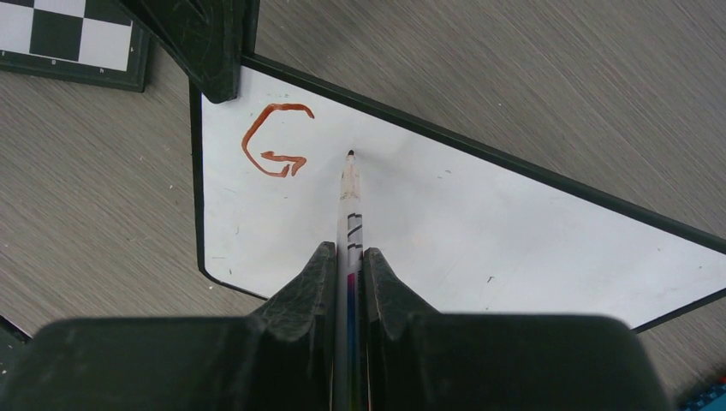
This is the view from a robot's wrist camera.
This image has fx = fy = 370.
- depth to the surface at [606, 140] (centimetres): 36.8
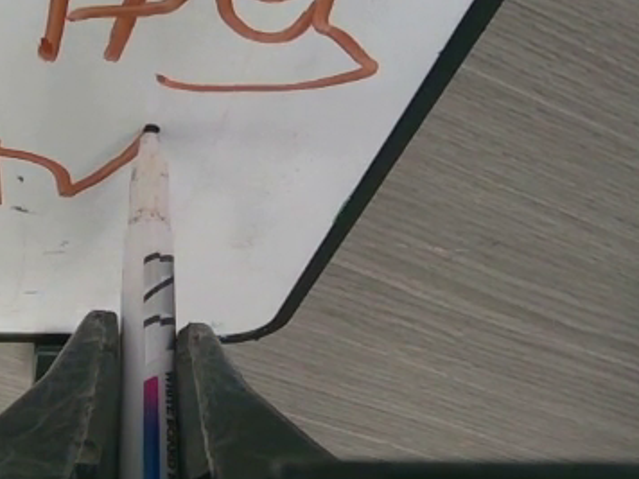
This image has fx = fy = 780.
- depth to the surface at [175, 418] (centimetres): 11.5
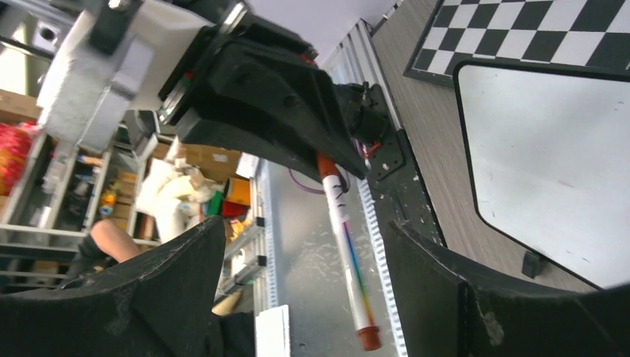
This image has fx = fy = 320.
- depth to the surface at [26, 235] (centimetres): 304.4
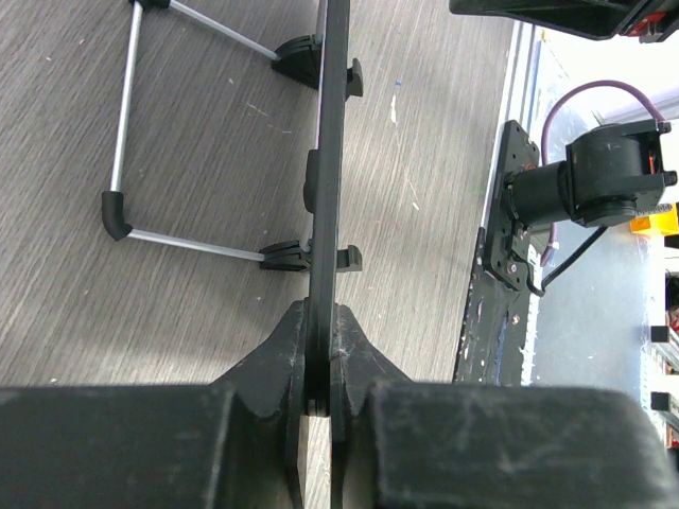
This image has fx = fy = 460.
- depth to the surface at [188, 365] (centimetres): 25.8
